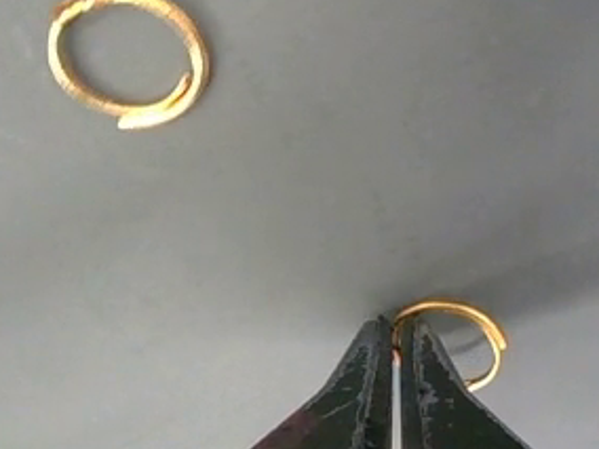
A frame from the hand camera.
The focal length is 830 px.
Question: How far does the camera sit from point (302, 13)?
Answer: 11.6 centimetres

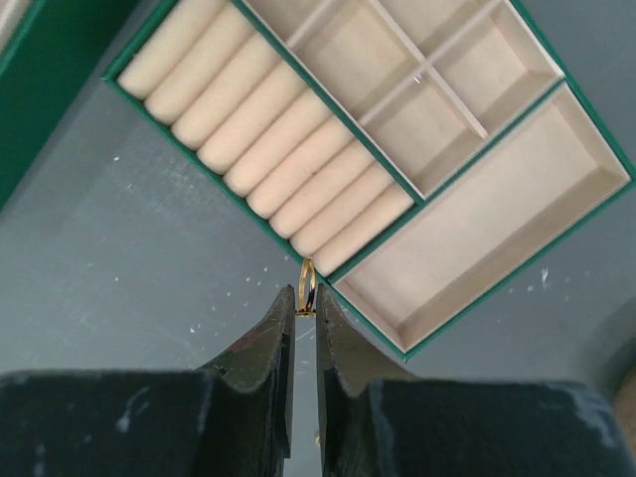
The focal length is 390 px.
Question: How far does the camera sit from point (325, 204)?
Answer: 20.0 centimetres

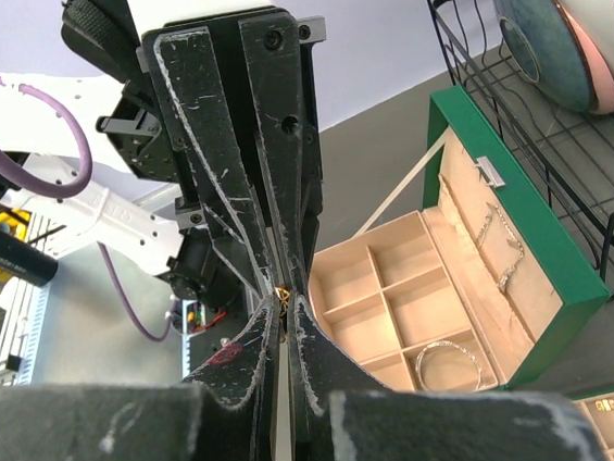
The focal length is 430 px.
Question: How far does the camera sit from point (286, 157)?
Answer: 16.9 centimetres

